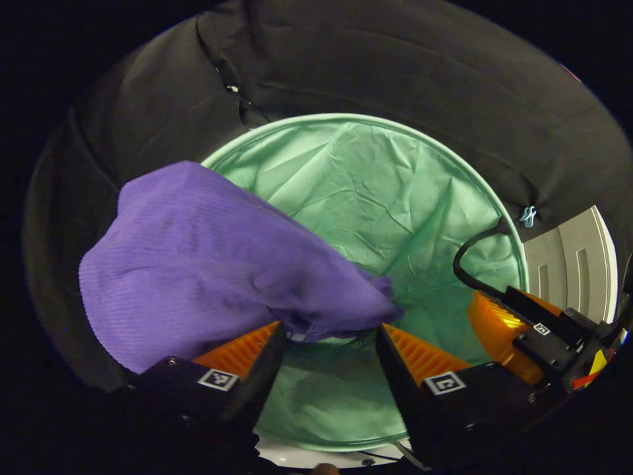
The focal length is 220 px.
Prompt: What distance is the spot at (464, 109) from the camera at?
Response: Estimated at 453 millimeters.

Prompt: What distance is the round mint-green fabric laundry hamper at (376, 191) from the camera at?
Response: Estimated at 341 millimeters.

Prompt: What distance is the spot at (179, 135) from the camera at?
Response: Estimated at 545 millimeters.

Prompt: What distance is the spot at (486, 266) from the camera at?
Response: Estimated at 223 millimeters.

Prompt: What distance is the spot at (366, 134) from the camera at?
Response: Estimated at 240 millimeters.

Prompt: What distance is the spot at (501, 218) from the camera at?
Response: Estimated at 197 millimeters.

